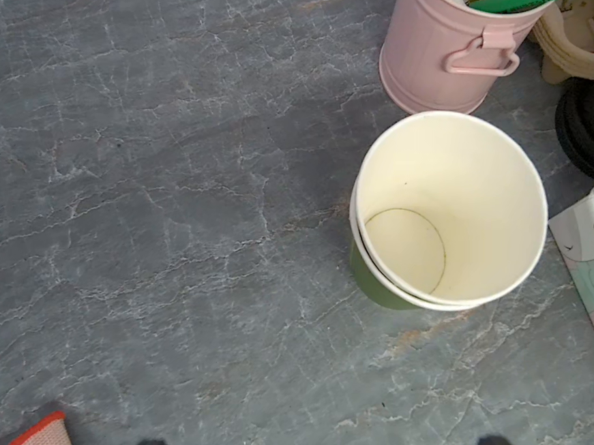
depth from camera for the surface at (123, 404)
Approximately 30.2 cm.
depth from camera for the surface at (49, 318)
Approximately 31.6 cm.
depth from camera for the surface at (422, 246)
Approximately 31.1 cm.
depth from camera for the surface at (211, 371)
Approximately 30.8 cm.
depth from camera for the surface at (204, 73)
Approximately 36.8 cm.
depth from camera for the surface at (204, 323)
Approximately 31.6 cm.
